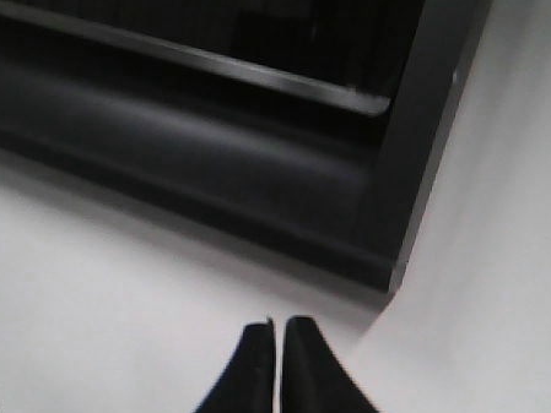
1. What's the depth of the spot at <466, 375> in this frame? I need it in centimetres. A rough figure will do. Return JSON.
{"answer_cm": 46}
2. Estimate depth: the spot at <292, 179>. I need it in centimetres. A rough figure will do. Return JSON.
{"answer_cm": 48}
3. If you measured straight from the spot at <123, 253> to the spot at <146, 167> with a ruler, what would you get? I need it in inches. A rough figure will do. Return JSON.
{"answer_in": 4}
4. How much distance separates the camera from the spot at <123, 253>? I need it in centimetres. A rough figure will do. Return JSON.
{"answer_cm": 58}
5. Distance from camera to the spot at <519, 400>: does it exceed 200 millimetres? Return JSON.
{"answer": true}
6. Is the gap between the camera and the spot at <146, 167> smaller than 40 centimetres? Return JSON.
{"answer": false}
